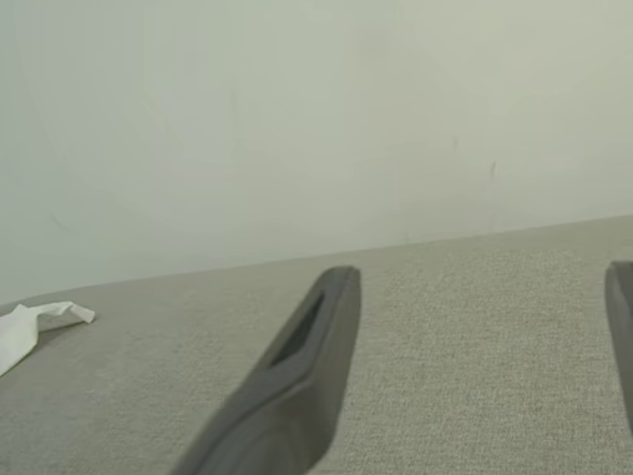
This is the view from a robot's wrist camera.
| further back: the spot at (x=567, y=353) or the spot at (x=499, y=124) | the spot at (x=499, y=124) |
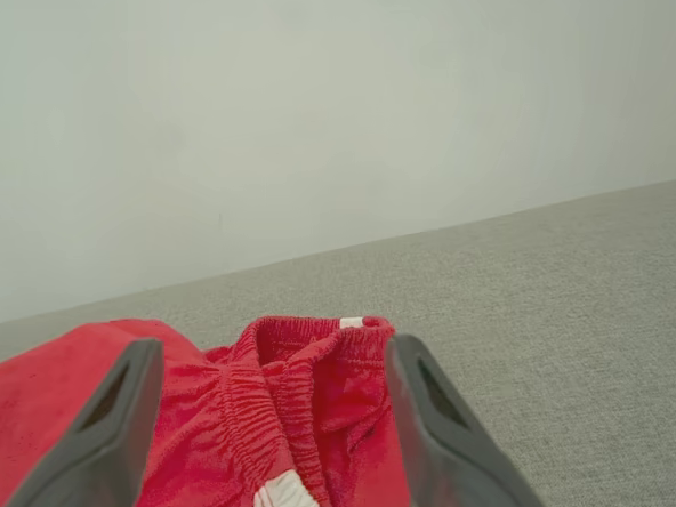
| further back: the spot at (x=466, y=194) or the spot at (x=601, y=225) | the spot at (x=466, y=194) |
